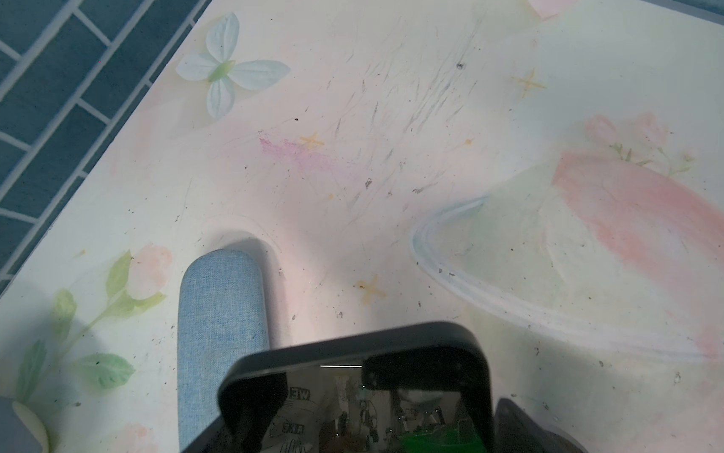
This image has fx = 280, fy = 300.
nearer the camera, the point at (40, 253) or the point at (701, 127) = The point at (701, 127)
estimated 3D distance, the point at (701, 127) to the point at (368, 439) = 13 inches
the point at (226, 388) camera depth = 3 inches
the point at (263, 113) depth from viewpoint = 11 inches
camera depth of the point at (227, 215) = 10 inches
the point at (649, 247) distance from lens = 8 inches
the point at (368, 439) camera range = 3 inches
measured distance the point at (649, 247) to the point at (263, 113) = 13 inches
